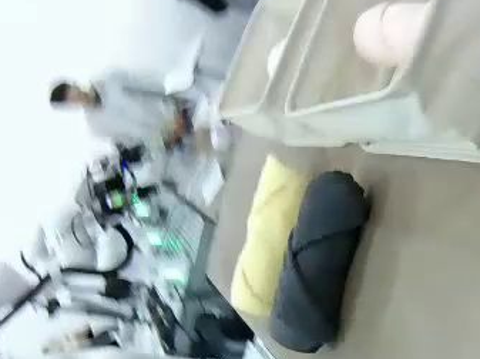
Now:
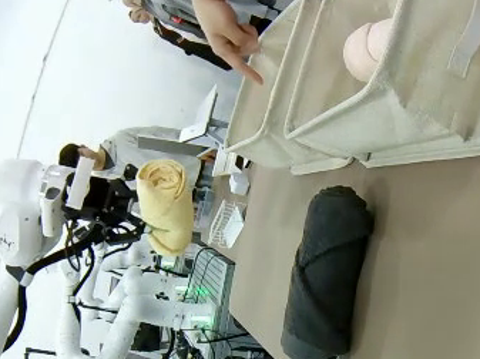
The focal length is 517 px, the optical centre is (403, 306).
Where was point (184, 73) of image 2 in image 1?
[172, 18]
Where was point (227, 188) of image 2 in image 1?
[208, 143]
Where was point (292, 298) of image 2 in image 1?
[283, 283]
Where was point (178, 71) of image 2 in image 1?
[166, 16]
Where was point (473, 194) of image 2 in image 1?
out of view
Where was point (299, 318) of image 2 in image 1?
[288, 304]
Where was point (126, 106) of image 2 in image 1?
[110, 50]
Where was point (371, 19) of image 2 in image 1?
out of view
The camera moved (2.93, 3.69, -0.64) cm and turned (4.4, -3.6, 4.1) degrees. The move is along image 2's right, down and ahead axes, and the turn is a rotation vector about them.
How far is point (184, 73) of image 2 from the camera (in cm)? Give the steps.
Same point in image 1: (172, 18)
Lens distortion: too large to triangulate
Depth ≈ 441.3 cm
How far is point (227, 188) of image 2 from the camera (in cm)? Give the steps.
Same point in image 1: (208, 143)
Lens distortion: too large to triangulate
Depth ≈ 238.3 cm
